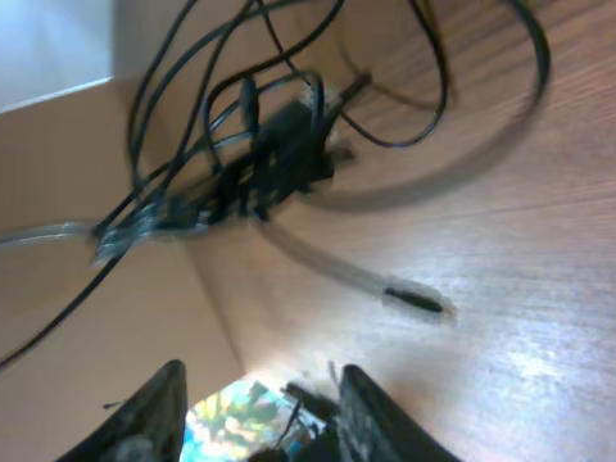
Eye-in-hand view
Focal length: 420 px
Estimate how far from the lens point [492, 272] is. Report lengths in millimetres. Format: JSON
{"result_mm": 265}
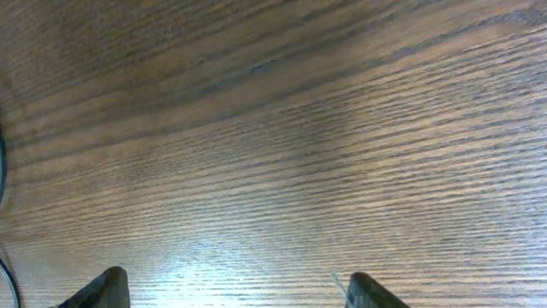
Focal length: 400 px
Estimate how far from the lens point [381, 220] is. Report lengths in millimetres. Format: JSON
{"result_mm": 127}
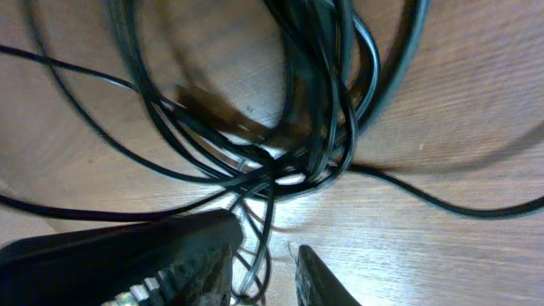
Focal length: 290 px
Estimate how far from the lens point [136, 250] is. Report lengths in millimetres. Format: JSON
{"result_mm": 89}
